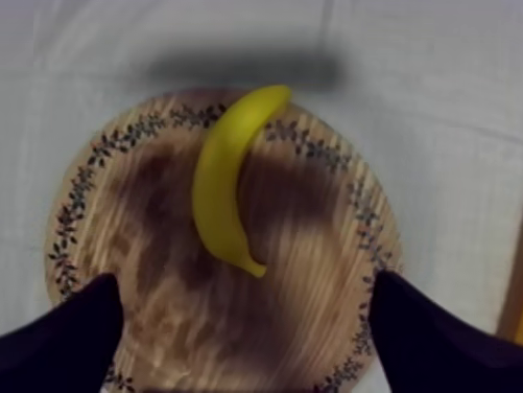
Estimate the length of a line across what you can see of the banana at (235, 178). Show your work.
Actual size ≈ 12.5 cm
Edge pixels: (224, 261), (248, 94)
Size in pixels = sqrt((248 - 224)^2 + (261 - 94)^2) = 169 px
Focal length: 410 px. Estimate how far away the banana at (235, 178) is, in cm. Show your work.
Distance from the camera = focal length * actual size / size in pixels = 410 * 12.5 / 169 = 30.3 cm
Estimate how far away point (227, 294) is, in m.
0.330
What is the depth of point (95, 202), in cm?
32.6
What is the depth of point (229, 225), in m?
0.296
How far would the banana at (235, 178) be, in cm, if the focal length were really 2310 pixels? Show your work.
Distance from the camera = focal length * actual size / size in pixels = 2310 * 12.5 / 169 = 170.9 cm
